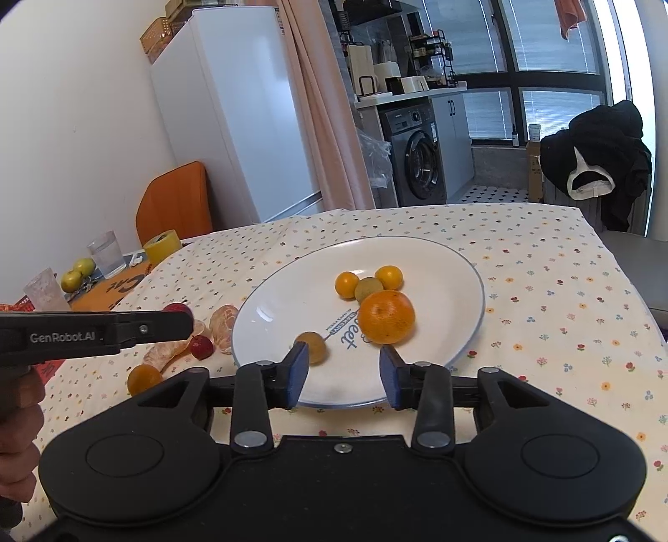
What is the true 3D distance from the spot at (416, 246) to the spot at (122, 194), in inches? 53.8
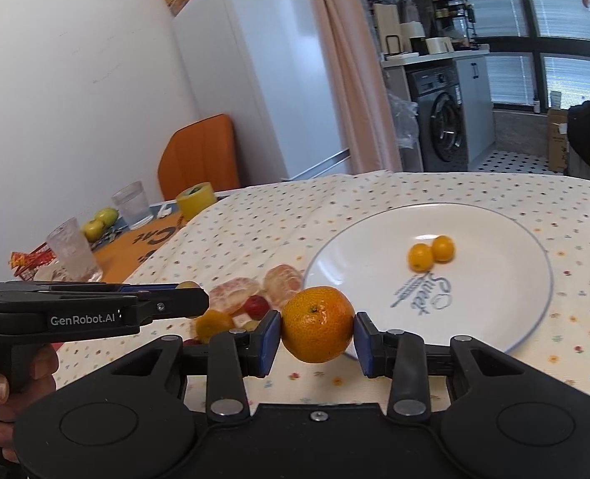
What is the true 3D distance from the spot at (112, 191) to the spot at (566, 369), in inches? 58.5
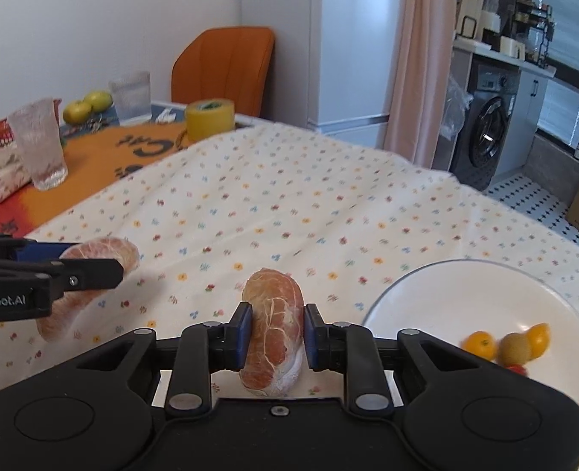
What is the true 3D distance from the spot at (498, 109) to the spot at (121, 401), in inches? 76.4
